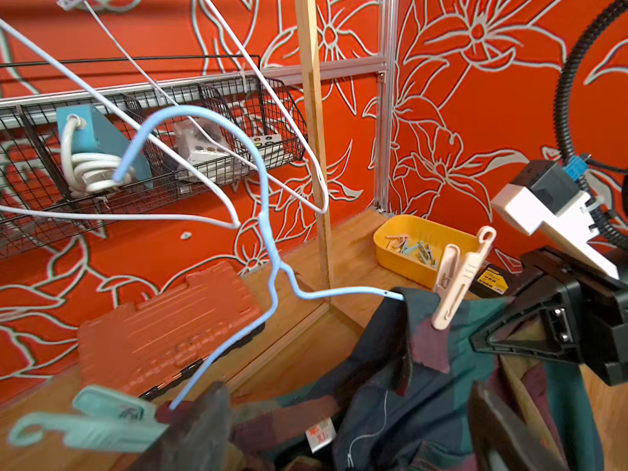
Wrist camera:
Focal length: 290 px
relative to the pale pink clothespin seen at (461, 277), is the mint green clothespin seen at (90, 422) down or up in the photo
down
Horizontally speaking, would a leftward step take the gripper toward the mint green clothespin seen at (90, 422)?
yep
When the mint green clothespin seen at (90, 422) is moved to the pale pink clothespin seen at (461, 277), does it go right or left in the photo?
right
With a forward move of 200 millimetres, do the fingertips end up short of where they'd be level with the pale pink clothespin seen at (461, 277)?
nope
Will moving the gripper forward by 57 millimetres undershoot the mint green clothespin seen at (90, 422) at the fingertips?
nope
